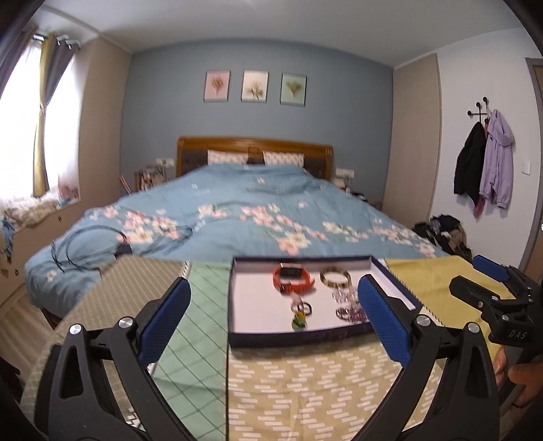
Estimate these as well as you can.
Query: Checking: how far is the point at x=316, y=203 from my camera right now?
Result: 1.34 m
Query: Guess how far the point at x=413, y=160 is from the lens.
Result: 1.96 m
Query: I'm checking: the point at x=245, y=219 further than 1 m from the camera? Yes or no?
Result: no
Query: Relative to the camera, is the point at x=118, y=221 farther off than the point at x=169, y=109? Yes or no?
Result: no
Query: Would the point at x=213, y=205 be more than 2 m from the camera in this shot? Yes or no?
Result: no
Query: Could you check if the point at x=256, y=162 is closer to the camera than 3 m? Yes or no?
Result: yes
